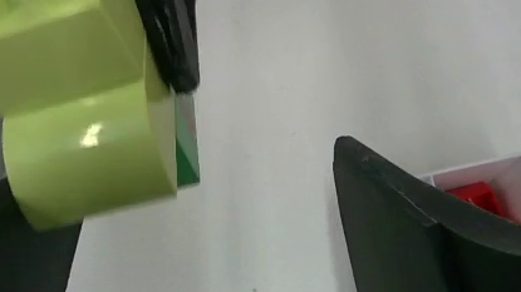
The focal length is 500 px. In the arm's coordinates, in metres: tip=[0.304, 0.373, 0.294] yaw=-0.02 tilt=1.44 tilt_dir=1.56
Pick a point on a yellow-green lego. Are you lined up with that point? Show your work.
Yellow-green lego: at (47, 41)
Where the gripper would land if lowered straight down: (212, 150)
Error right in the image ~ -0.025 m
Error up in the image ~ -0.008 m, ignoring height (the point only appears above the landing spot because of the viewpoint)
Image right, in the arm's axes = (cos(yaw), sin(yaw)) = (cos(-0.02), sin(-0.02)) = (1.000, -0.020)
Image up, in the arm's axes = (-sin(yaw), cos(yaw)) = (0.020, 1.000)
Move = error right * image right + error up * image up = -0.025 * (1.000, -0.020) + (-0.008) * (0.020, 1.000) = (-0.025, -0.007) m
New position = tip + move = (0.304, 0.373) + (-0.025, -0.007) = (0.279, 0.366) m
Length of the move = sqrt((-0.025)**2 + (-0.007)**2) = 0.026 m
Lined up (within 0.02 m)? 0.026 >= 0.02, so no
